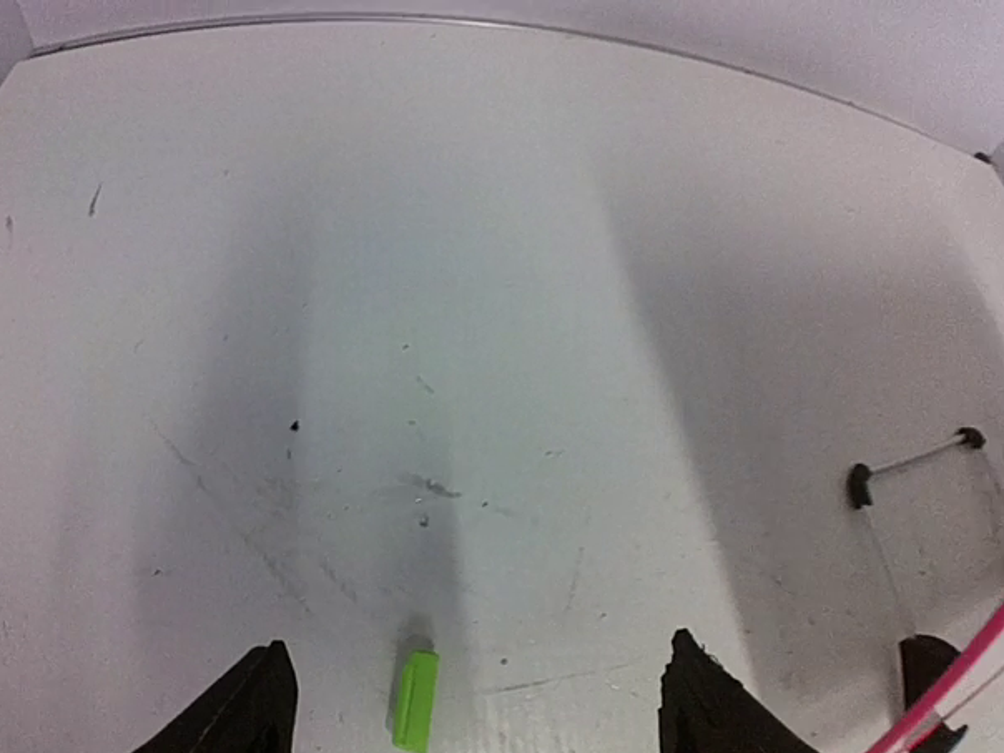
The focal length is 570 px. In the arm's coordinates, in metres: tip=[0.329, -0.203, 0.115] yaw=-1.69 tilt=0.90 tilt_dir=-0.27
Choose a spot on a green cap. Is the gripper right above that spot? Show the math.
Green cap: pixel (416, 702)
Where the gripper would land: (427, 654)
Offset right in the image ≈ -0.004 m
Offset up in the image ≈ -0.019 m
Image right, in the arm's axes = (cos(yaw), sin(yaw)) = (cos(-1.69), sin(-1.69)) = (-0.119, -0.993)
Image up, in the arm's axes = (-sin(yaw), cos(yaw)) = (0.993, -0.119)
Move = offset right × image right + offset up × image up = -0.004 × (-0.119, -0.993) + (-0.019) × (0.993, -0.119) = (-0.018, 0.006) m
New position = tip + move = (0.329, -0.203) + (-0.018, 0.006) = (0.311, -0.197) m
Distance to move = √((-0.018)² + 0.006²) = 0.019 m
Lined up (within 0.02 m)? 0.019 < 0.02, so yes
